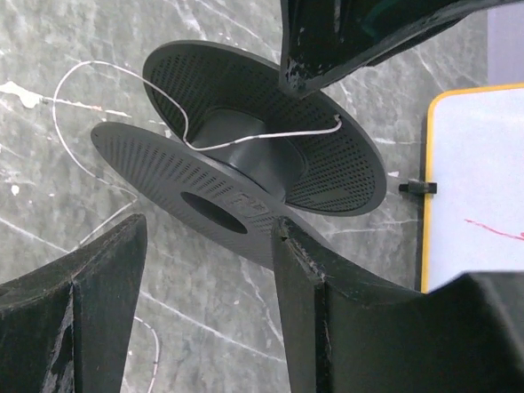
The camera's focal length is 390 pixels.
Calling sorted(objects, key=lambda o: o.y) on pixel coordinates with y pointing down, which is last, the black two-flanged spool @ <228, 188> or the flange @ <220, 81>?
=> the black two-flanged spool
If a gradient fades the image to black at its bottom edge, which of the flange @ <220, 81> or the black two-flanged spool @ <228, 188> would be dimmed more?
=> the black two-flanged spool
